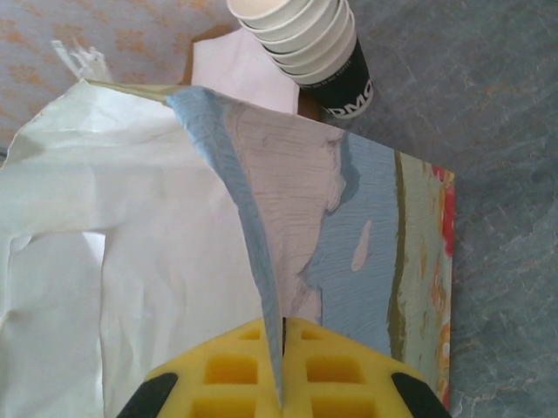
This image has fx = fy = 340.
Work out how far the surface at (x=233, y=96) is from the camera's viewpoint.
The depth is 48.2 cm.
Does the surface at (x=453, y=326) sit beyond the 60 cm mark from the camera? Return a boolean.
false
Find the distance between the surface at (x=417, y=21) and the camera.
It's 41.3 cm away.
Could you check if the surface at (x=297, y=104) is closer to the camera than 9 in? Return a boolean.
false
